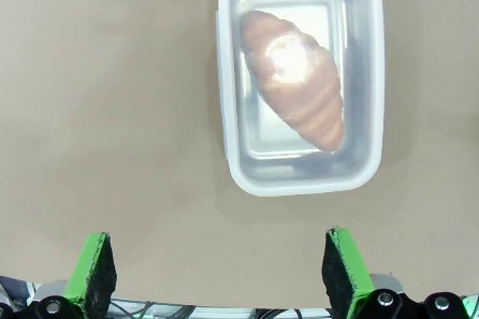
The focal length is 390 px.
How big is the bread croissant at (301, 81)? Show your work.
Real size ~ 12.9 cm
Edges: (240, 20), (343, 123)
Size in the image = sqrt((343 - 240)**2 + (123 - 20)**2) = 146 px
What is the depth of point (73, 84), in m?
0.370
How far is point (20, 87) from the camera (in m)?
0.373
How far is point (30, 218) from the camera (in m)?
0.416
